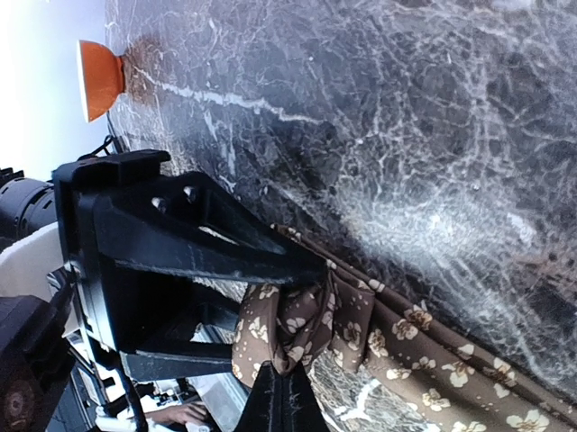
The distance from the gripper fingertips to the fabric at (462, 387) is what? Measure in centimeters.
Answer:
5.8cm
